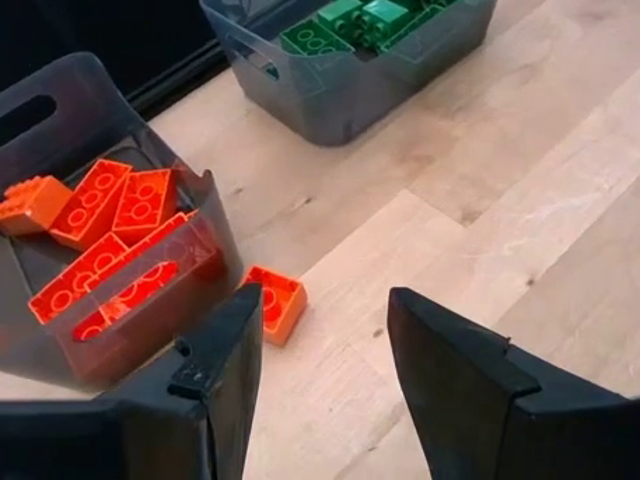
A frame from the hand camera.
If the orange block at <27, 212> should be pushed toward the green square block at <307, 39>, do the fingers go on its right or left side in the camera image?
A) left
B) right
A
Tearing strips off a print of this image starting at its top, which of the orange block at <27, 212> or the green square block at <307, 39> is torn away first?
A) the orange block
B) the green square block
B
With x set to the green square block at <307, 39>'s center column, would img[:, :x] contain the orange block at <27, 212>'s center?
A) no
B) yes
B
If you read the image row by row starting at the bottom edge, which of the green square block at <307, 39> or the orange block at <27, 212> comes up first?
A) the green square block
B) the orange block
B
